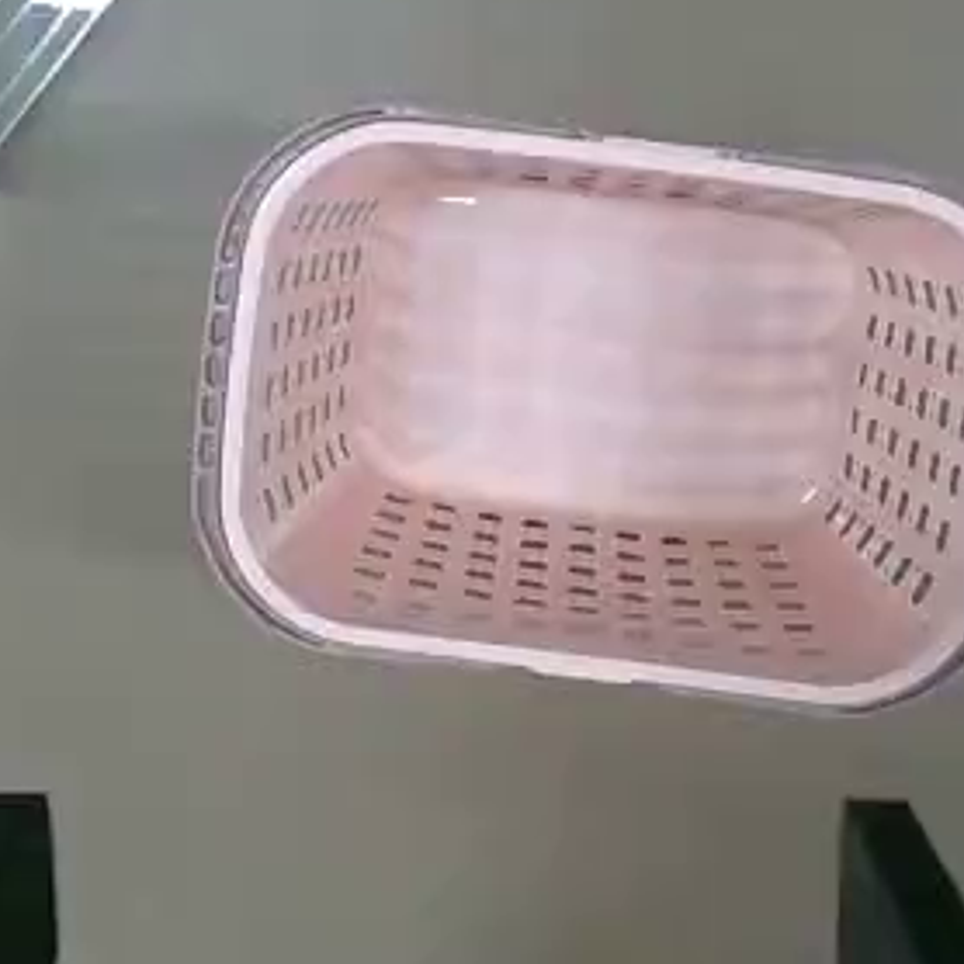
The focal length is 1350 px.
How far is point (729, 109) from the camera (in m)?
0.635
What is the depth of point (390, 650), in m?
0.501
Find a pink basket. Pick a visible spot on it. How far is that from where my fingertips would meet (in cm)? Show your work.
Where the fingertips would meet: at (454, 819), depth ~ 15.6 cm
Pink basket: at (608, 154), depth ~ 47.2 cm
Ahead = object depth - fingertip depth = 47.2 - 15.6 = 31.6 cm
Right of the fingertips ~ 3.7 cm
Down from the fingertips ~ -13.1 cm
Straight-line distance = sqrt(ahead**2 + right**2 + down**2) = sqrt(31.6**2 + 3.7**2 + (-13.1)**2) = 34.4 cm
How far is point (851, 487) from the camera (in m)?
0.628
